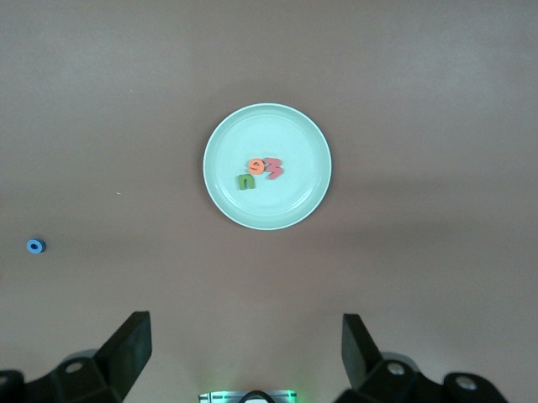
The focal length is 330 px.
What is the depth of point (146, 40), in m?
0.469
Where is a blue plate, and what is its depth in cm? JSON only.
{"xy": [264, 132], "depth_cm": 50.7}
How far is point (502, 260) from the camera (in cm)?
59.3
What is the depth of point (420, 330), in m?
0.628
